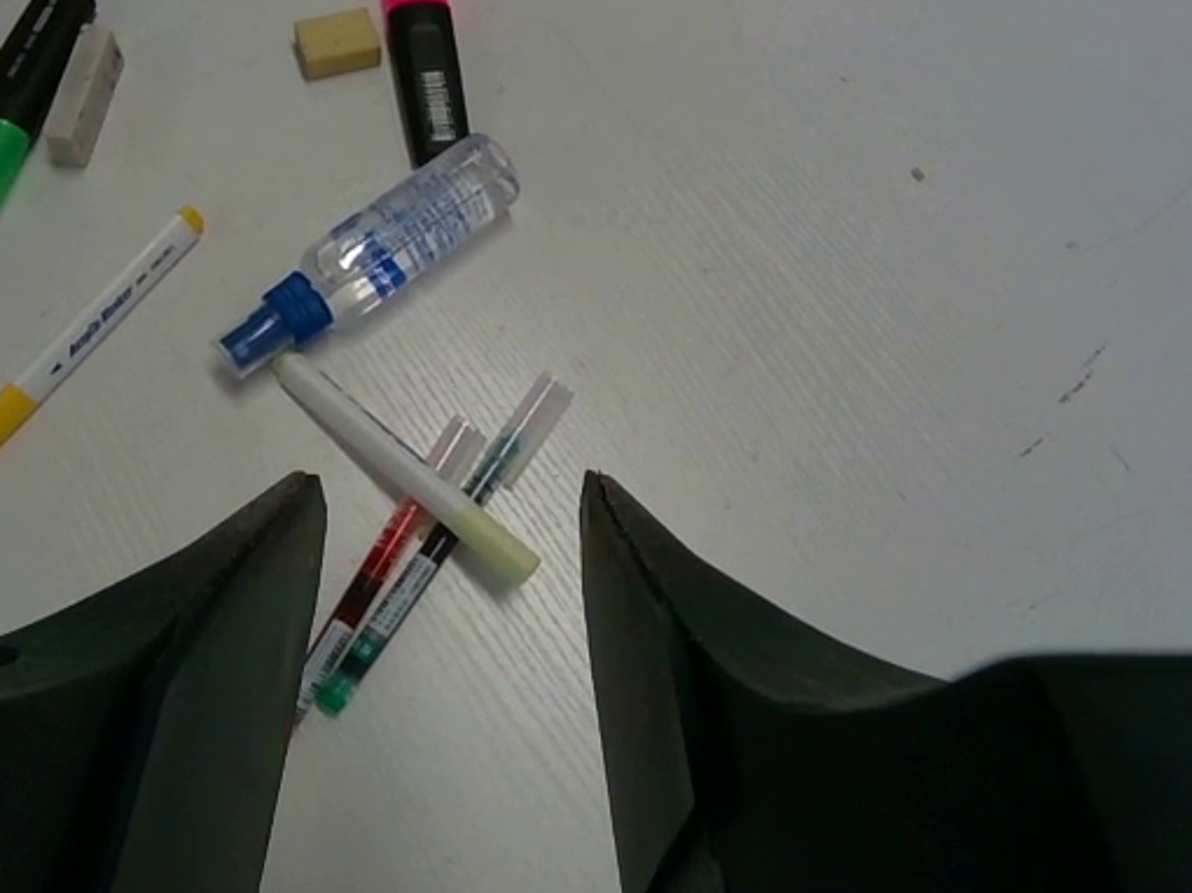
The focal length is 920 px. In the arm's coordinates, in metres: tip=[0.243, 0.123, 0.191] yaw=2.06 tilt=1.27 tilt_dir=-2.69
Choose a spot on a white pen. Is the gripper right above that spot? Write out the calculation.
White pen: pixel (12, 405)
Spot straight below the gripper: (413, 636)
Gap right in the image ≈ -0.143 m
Gap up in the image ≈ 0.075 m
Image right, in the arm's axes = (cos(yaw), sin(yaw)) = (cos(2.06), sin(2.06)) = (-0.470, 0.883)
Image up, in the arm's axes = (-sin(yaw), cos(yaw)) = (-0.883, -0.470)
Move = gap right × image right + gap up × image up = -0.143 × (-0.470, 0.883) + 0.075 × (-0.883, -0.470) = (0.001, -0.162) m
New position = tip + move = (0.243, 0.123) + (0.001, -0.162) = (0.244, -0.039) m
Length of the move = √(0.001² + (-0.162)²) = 0.162 m
Lined up (within 0.02 m)? 0.162 ≥ 0.02, so no
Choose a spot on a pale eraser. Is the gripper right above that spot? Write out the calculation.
Pale eraser: pixel (80, 106)
Spot straight below the gripper: (413, 636)
Gap right in the image ≈ -0.135 m
Gap up in the image ≈ 0.193 m
Image right, in the arm's axes = (cos(yaw), sin(yaw)) = (cos(2.06), sin(2.06)) = (-0.470, 0.883)
Image up, in the arm's axes = (-sin(yaw), cos(yaw)) = (-0.883, -0.470)
Move = gap right × image right + gap up × image up = -0.135 × (-0.470, 0.883) + 0.193 × (-0.883, -0.470) = (-0.107, -0.210) m
New position = tip + move = (0.243, 0.123) + (-0.107, -0.210) = (0.136, -0.087) m
Length of the move = √((-0.107)² + (-0.210)²) = 0.236 m
Lined up (within 0.02 m)? 0.236 ≥ 0.02, so no
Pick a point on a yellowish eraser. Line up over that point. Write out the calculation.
Yellowish eraser: pixel (335, 43)
Spot straight below the gripper: (413, 636)
Gap right in the image ≈ -0.041 m
Gap up in the image ≈ 0.237 m
Image right, in the arm's axes = (cos(yaw), sin(yaw)) = (cos(2.06), sin(2.06)) = (-0.470, 0.883)
Image up, in the arm's axes = (-sin(yaw), cos(yaw)) = (-0.883, -0.470)
Move = gap right × image right + gap up × image up = -0.041 × (-0.470, 0.883) + 0.237 × (-0.883, -0.470) = (-0.190, -0.148) m
New position = tip + move = (0.243, 0.123) + (-0.190, -0.148) = (0.053, -0.025) m
Length of the move = √((-0.190)² + (-0.148)²) = 0.241 m
Lined up to begin with (within 0.02 m)? 0.241 ≥ 0.02, so no
